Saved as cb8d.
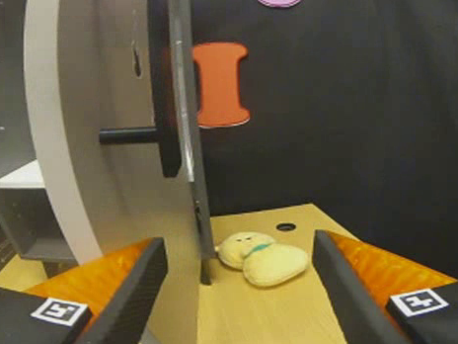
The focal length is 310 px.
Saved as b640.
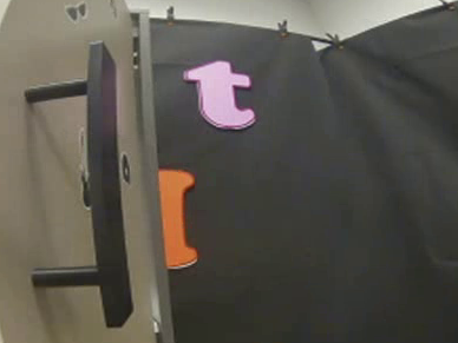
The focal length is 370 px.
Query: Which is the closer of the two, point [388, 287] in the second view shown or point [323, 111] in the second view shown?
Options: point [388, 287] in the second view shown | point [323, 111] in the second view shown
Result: point [388, 287] in the second view shown
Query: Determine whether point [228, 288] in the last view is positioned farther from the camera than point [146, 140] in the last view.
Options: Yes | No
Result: Yes
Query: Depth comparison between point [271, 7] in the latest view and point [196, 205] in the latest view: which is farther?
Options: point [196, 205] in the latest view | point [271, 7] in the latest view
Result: point [271, 7] in the latest view
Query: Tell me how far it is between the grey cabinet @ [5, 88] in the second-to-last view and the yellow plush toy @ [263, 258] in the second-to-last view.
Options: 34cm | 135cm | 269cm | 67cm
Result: 67cm
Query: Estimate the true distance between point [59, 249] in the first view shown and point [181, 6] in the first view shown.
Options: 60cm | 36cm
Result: 60cm
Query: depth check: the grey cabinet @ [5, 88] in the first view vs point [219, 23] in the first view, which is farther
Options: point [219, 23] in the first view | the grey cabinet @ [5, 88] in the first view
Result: point [219, 23] in the first view
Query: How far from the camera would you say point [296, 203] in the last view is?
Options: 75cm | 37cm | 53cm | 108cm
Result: 108cm
